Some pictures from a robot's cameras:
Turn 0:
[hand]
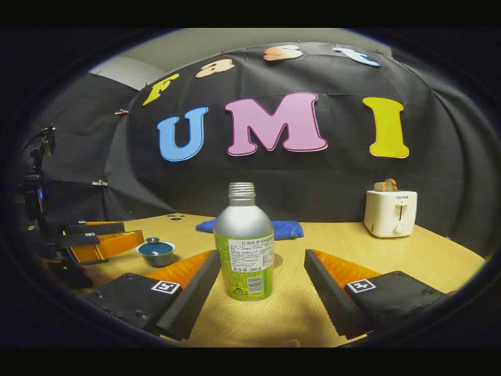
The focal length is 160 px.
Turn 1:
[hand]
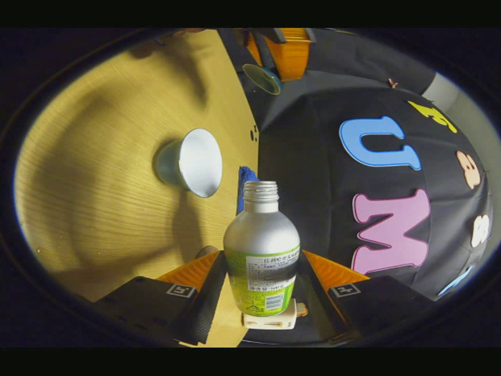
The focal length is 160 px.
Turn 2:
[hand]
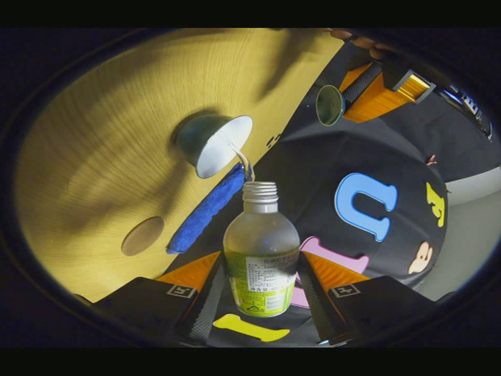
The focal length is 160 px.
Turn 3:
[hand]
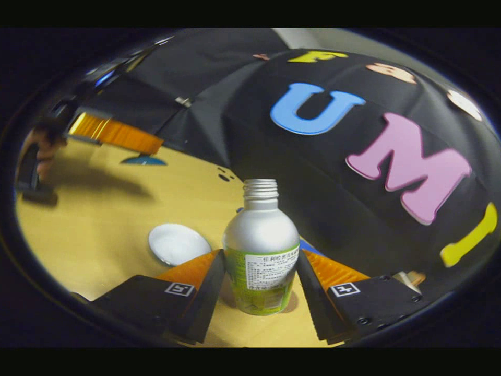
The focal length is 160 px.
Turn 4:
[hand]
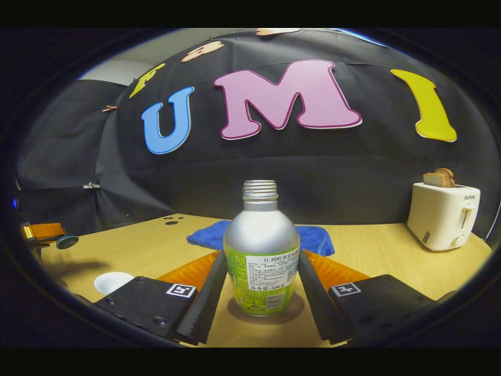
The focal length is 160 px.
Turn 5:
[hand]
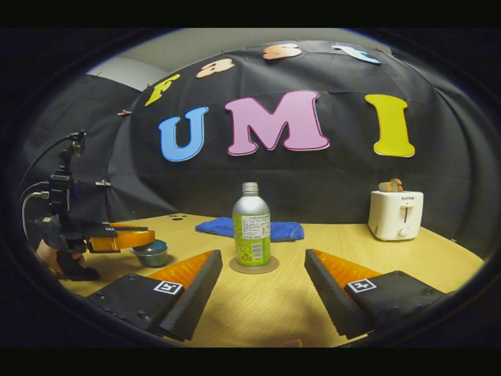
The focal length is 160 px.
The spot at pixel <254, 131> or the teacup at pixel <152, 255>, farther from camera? The spot at pixel <254, 131>
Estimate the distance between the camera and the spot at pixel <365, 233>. 34.7 cm
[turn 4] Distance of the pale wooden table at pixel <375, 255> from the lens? 18.4 cm
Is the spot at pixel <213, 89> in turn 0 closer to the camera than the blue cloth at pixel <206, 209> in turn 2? Nope
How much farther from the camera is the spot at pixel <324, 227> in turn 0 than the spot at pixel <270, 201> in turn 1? 34.5 cm
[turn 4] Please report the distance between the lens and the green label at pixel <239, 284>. 11.0 cm
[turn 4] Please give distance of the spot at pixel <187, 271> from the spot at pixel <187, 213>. 56.0 cm
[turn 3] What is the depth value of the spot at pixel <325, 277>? 8.2 cm
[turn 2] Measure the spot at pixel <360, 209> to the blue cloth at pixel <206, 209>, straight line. 57.6 cm
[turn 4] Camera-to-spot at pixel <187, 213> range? 61.3 cm
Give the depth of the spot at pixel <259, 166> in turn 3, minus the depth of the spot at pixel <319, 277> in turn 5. 52.7 cm
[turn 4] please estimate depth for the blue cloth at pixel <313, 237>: 28.0 cm
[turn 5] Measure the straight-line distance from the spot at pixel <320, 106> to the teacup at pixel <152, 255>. 65.2 cm
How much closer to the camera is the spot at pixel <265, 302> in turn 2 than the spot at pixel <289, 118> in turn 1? 51.1 cm
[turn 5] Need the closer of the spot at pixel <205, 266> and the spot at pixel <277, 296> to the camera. The spot at pixel <205, 266>
